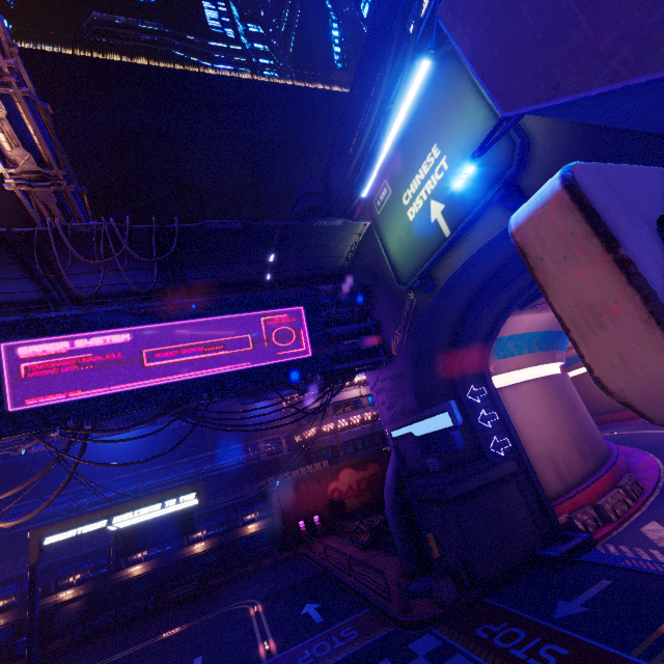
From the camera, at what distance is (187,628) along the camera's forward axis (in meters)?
20.3

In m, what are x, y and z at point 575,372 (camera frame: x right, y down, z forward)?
(38.06, 6.41, 51.94)

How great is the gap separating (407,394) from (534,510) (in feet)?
27.1

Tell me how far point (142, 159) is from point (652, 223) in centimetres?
7891

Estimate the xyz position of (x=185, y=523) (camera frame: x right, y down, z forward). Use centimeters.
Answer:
(-528, 689, 1195)

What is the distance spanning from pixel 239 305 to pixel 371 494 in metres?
29.9

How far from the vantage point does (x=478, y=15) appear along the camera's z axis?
532 centimetres

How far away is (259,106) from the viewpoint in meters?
67.1

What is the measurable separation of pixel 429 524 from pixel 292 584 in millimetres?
11605

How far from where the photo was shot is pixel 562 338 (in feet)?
83.9

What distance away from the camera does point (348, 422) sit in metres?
39.2

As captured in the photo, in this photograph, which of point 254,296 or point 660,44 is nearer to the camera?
point 660,44

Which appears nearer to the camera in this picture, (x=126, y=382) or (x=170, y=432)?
(x=126, y=382)

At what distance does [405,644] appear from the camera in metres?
12.0

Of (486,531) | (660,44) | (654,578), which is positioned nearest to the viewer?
(660,44)

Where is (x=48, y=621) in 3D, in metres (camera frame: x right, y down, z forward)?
(-22.56, 23.05, 26.39)

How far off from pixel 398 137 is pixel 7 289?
1653 cm

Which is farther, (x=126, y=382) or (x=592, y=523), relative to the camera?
(x=592, y=523)

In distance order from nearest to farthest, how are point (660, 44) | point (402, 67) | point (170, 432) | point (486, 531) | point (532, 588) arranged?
1. point (660, 44)
2. point (532, 588)
3. point (486, 531)
4. point (402, 67)
5. point (170, 432)

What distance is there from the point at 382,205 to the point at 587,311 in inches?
652

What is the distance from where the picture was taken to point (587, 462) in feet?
67.8

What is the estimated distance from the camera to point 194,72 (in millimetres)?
65312

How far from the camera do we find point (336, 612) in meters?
16.2
